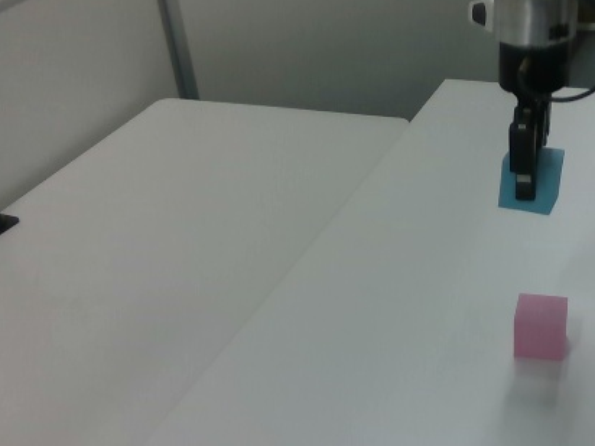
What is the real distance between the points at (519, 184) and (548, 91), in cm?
11.0
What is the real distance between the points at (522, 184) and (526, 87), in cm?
11.2
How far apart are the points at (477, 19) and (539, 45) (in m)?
0.10
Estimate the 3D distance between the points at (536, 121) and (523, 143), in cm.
3.3
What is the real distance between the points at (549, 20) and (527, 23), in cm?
2.2
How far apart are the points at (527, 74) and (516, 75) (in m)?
0.01
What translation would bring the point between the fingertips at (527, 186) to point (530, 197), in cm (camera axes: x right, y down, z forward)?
-0.1, 1.6, -3.0
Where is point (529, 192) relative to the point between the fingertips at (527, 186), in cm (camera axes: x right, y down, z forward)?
-0.4, 1.2, -3.4
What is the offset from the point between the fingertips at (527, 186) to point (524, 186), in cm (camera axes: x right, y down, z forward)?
-1.0, 0.6, -4.3
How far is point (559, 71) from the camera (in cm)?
94.3
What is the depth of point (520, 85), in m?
0.95
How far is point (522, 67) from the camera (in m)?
0.94
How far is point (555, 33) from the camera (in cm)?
90.9
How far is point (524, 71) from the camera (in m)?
0.94
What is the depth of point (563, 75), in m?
0.95
